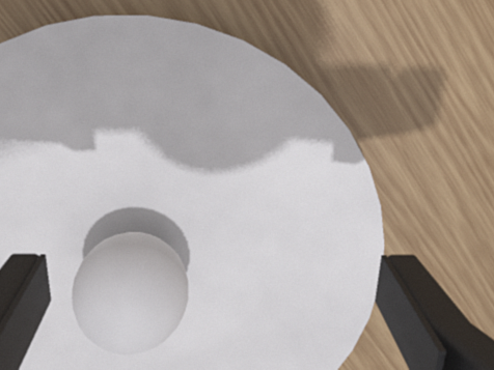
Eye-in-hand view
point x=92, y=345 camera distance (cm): 27.4
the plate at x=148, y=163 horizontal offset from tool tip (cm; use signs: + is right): -3.3
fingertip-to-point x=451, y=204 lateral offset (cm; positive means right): +13.3
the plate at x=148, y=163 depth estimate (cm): 24.2
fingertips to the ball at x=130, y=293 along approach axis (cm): 4.6
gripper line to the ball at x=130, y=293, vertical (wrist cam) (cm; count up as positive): -4.3
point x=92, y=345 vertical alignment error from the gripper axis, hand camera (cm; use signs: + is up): -11.9
